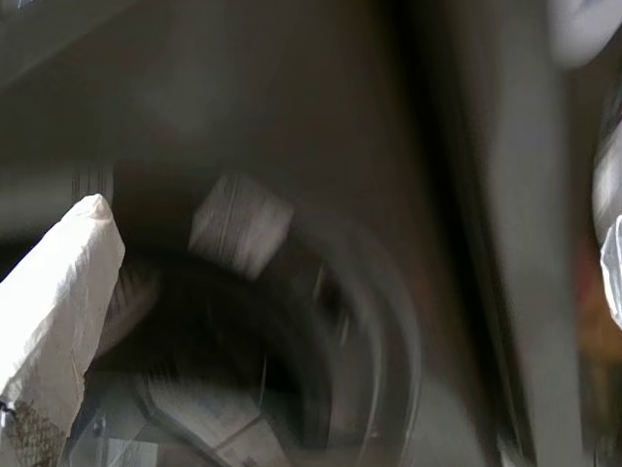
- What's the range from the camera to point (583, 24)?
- Its depth is about 36.7 cm.
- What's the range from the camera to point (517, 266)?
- Its depth is about 53.3 cm.
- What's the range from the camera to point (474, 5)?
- Its depth is about 35.2 cm.
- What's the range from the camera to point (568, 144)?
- Its depth is about 43.2 cm.
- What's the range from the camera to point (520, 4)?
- Its depth is about 35.0 cm.
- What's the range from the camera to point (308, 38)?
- Its depth is about 30.8 cm.
